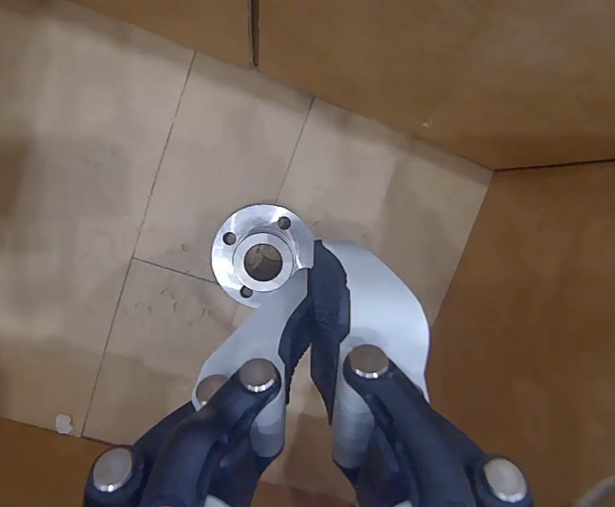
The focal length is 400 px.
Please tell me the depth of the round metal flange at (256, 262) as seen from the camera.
Looks like 21.4 centimeters.
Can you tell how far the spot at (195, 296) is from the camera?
About 21.4 centimeters.
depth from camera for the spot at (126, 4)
Somewhere near 16.6 centimeters.
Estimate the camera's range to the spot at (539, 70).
Depth: 10.5 centimeters.
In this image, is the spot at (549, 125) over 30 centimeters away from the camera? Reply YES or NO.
NO
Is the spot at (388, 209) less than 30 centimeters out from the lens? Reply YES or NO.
YES
